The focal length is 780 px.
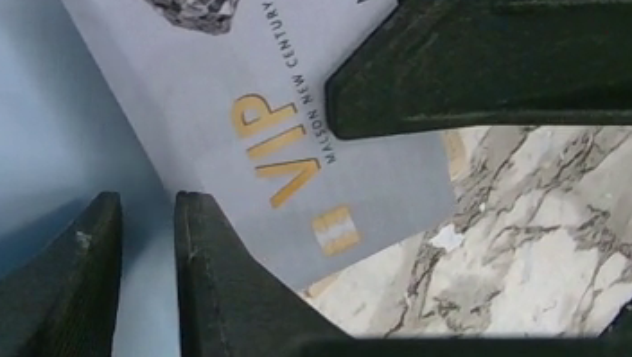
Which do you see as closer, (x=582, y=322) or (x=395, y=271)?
(x=395, y=271)

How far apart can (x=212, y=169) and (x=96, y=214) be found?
29 millimetres

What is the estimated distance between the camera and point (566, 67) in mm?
151

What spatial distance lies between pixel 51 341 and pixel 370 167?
0.10 meters

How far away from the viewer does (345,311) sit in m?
0.20

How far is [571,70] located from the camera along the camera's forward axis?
15.2 cm

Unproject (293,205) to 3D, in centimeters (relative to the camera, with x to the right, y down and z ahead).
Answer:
(-0.5, 0.5, 16.0)

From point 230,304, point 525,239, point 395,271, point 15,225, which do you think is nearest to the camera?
point 230,304

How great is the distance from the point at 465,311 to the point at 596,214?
0.06 meters

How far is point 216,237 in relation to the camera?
11.5cm

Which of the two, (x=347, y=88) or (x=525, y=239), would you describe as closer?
(x=347, y=88)

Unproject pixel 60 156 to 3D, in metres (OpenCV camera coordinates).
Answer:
(-0.047, -0.004, 0.138)

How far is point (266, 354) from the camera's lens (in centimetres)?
7.5

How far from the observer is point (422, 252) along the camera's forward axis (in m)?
0.22

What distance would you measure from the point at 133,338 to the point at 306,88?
0.198 ft

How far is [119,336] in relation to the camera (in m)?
0.15

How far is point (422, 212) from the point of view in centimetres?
17.2

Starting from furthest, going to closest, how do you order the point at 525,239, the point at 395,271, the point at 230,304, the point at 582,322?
the point at 582,322
the point at 525,239
the point at 395,271
the point at 230,304

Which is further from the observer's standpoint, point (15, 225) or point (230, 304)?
point (15, 225)

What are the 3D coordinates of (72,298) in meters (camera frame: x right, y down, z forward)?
(-0.029, 0.014, 0.090)

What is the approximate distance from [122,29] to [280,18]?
28 millimetres

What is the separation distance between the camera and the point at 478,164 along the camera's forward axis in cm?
22.5

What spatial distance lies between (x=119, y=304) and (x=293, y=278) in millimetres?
38
